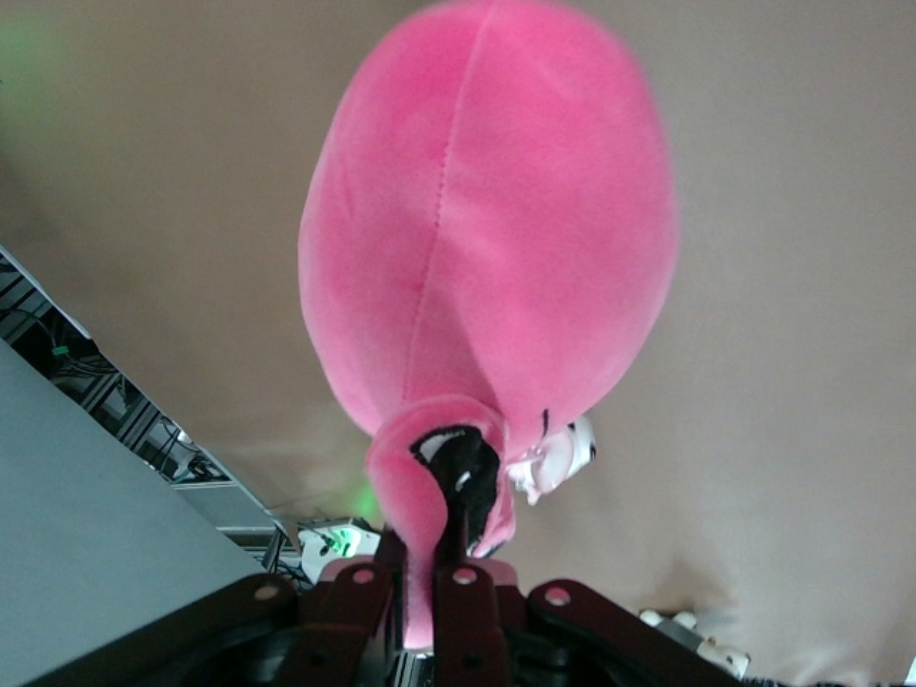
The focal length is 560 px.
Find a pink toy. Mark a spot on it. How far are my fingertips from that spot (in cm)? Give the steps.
Where the fingertips would meet: pixel (427, 559), depth ≈ 16.4 cm
Pink toy: pixel (488, 239), depth ≈ 15.8 cm
Ahead = object depth − fingertip depth = 15.8 − 16.4 = -0.6 cm
Right of the fingertips ≈ 1.8 cm
Down from the fingertips ≈ -9.3 cm
Distance = √(ahead² + right² + down²) = √((-0.6)² + 1.8² + (-9.3)²) = 9.5 cm
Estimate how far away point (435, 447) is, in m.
0.148
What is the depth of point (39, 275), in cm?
74.2
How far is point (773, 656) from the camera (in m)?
1.227
